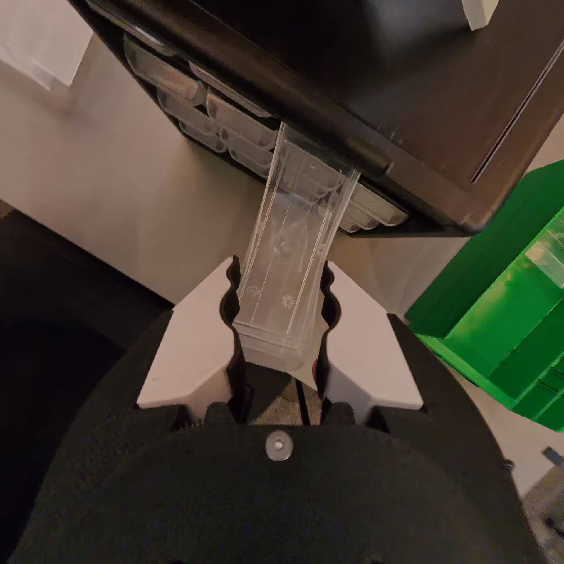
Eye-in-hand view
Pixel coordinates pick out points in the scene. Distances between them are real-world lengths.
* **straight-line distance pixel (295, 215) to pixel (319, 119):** 0.052 m
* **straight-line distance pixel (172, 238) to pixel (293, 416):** 1.130 m
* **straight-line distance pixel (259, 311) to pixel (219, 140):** 0.200 m
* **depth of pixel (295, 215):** 0.153 m
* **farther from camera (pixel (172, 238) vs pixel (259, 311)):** pixel (172, 238)
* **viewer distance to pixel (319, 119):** 0.118 m
